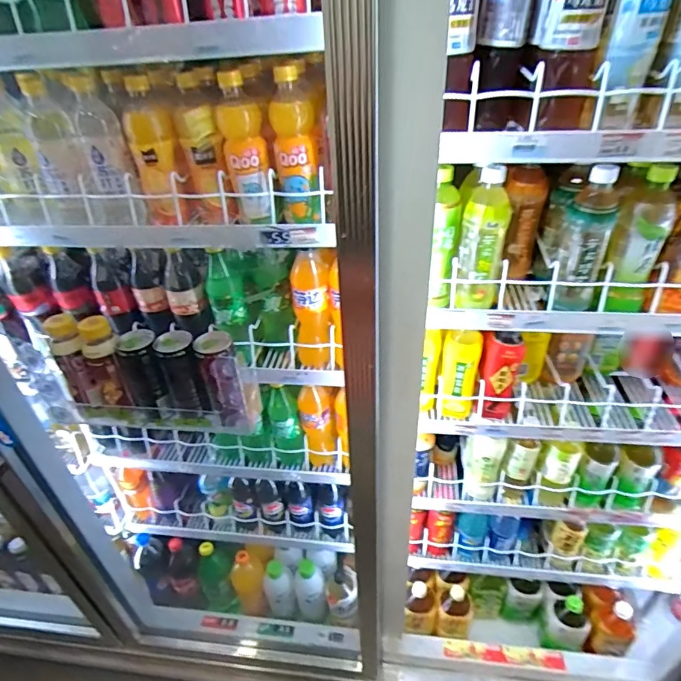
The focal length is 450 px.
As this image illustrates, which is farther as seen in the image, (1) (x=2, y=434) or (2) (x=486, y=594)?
(2) (x=486, y=594)

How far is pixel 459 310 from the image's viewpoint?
698mm

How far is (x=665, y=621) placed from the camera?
3.892 feet

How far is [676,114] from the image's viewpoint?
552 mm

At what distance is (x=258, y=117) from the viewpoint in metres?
0.622

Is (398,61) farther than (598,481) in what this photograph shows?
No

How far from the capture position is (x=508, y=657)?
1.160 meters

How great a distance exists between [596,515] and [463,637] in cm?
51.8

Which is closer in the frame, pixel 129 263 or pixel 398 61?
pixel 398 61

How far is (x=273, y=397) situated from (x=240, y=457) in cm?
20.8

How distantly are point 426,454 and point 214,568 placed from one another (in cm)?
71.6

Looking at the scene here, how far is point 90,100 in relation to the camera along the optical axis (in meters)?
0.638

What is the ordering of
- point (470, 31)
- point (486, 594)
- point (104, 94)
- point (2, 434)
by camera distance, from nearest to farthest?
1. point (470, 31)
2. point (104, 94)
3. point (2, 434)
4. point (486, 594)

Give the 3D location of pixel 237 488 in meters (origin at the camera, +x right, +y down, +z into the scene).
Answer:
(-0.252, 0.360, 1.105)

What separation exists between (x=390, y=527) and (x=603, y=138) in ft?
2.196

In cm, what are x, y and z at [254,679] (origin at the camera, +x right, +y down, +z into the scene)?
(-24.0, 93.9, 125.6)

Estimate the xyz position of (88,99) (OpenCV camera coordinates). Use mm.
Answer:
(-353, -338, 635)

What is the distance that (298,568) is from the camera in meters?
1.212

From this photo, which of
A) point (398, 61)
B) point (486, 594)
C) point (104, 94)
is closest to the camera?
point (398, 61)

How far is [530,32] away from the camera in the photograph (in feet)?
1.906

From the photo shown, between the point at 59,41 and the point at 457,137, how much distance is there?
528 millimetres

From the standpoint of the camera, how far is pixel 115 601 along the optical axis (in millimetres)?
1301

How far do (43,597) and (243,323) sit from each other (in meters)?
1.163
